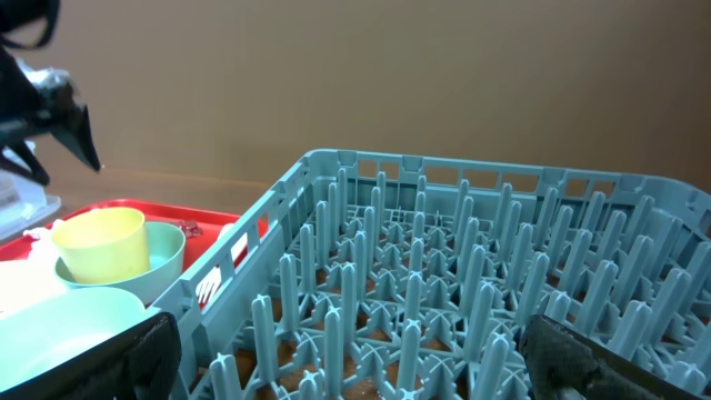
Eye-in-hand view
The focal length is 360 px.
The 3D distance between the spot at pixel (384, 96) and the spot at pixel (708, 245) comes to 423 millimetres.
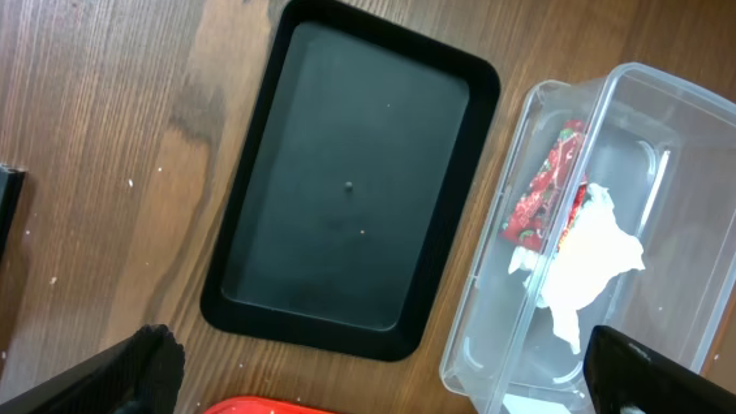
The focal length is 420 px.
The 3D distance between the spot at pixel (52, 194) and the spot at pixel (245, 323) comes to 182 millimetres.
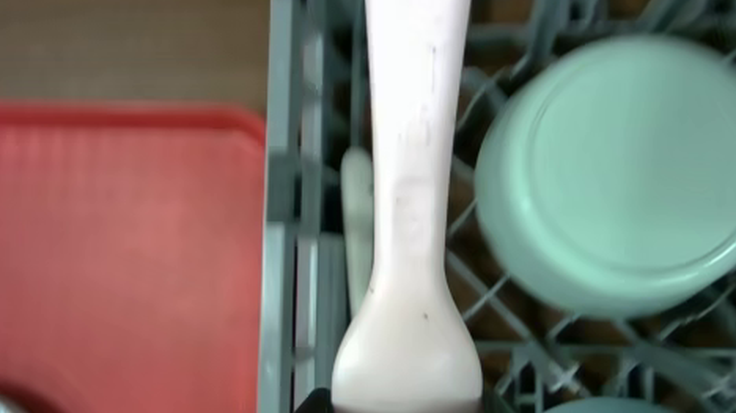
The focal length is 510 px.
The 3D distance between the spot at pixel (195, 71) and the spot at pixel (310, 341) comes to 200 millimetres.
